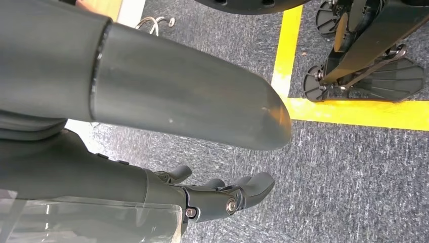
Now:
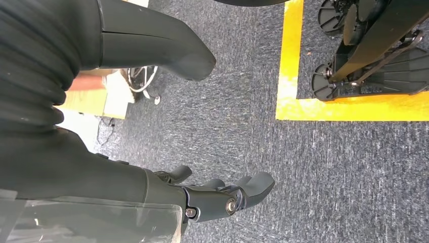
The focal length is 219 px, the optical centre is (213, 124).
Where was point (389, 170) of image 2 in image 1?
[367, 172]
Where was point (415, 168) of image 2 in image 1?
[390, 173]
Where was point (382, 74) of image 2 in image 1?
[370, 80]
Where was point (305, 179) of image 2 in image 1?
[289, 175]
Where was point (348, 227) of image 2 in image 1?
[324, 223]
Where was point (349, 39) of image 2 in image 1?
[339, 46]
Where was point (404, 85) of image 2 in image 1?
[389, 93]
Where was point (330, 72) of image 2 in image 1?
[321, 75]
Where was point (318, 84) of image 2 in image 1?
[309, 85]
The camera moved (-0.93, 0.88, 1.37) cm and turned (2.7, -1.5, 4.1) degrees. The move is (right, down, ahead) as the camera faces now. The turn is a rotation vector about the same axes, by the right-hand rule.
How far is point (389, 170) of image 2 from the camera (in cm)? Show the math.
Same point in image 1: (367, 172)
Lens distortion: small
Corrected for the turn = (367, 172) rotated by (-2.7, 1.5, -4.1) degrees = (381, 172)
Parallax in x = 381 − 389 = -8 px, too small to triangulate
Depth ≈ 50.9 cm
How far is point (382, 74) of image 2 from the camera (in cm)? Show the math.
Same point in image 1: (370, 80)
Lens distortion: small
Corrected for the turn = (370, 80) rotated by (-2.7, 1.5, -4.1) degrees = (374, 79)
Parallax in x = 374 − 382 = -8 px, too small to triangulate
Depth ≈ 52.8 cm
